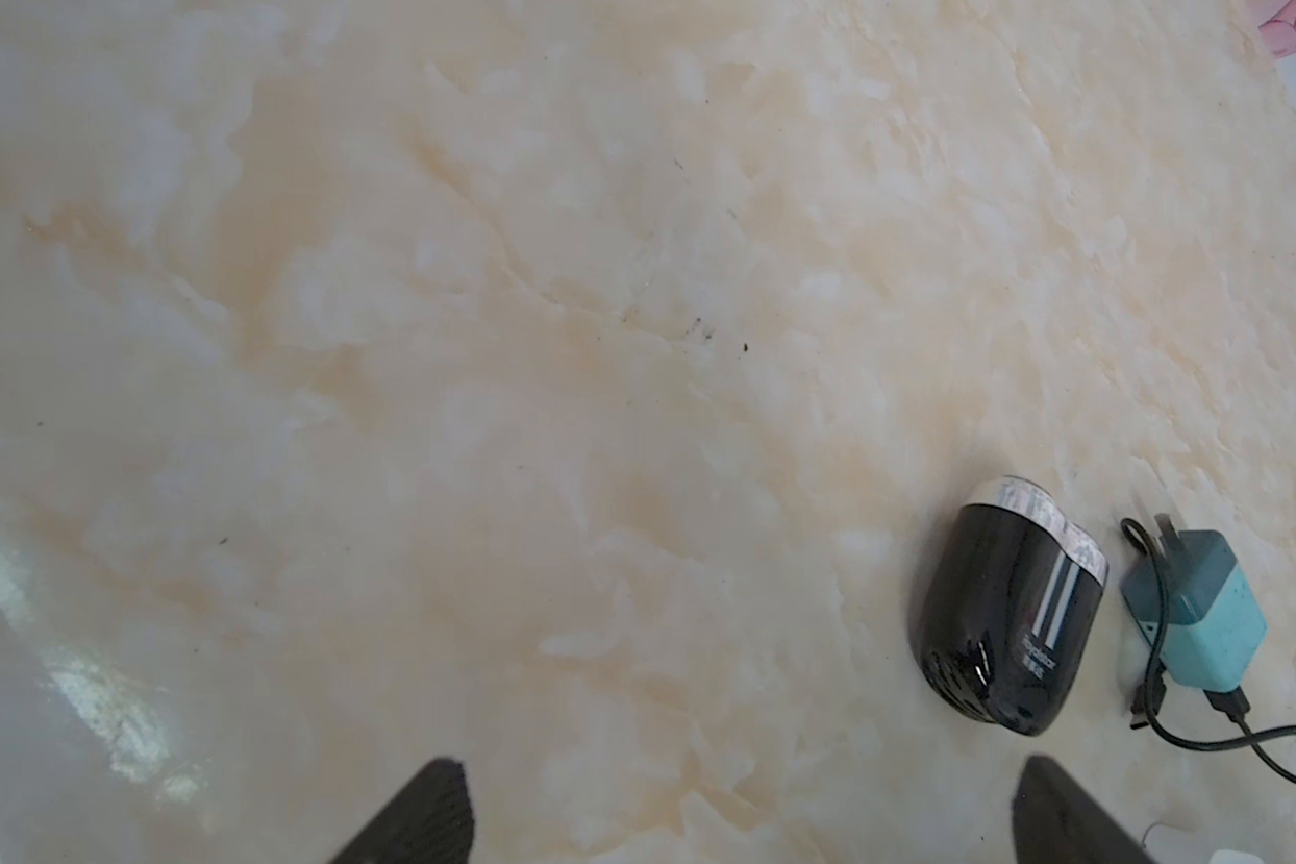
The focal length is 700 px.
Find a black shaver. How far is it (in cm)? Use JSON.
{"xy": [1021, 572], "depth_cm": 21.8}
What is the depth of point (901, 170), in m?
0.266
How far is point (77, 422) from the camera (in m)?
0.142
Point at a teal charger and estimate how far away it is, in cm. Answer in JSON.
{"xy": [1216, 616], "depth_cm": 26.7}
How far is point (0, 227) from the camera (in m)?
0.141
